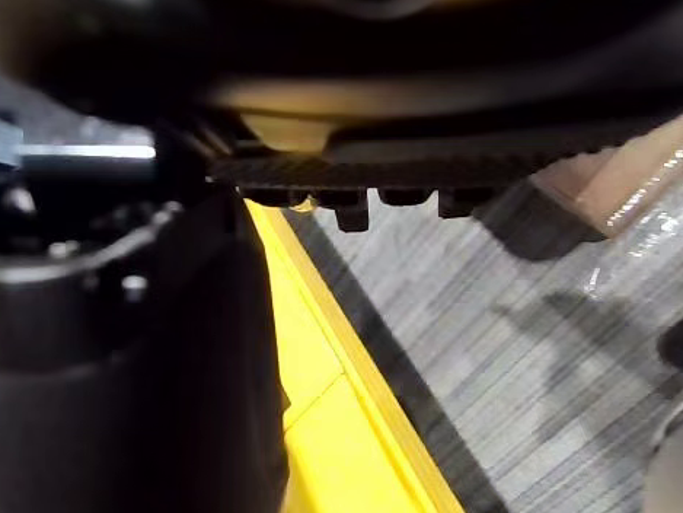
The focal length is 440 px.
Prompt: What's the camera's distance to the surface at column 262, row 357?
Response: about 0.071 m

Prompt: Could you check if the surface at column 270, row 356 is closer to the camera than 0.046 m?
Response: no

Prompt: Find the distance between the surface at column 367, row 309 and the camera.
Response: about 0.835 m

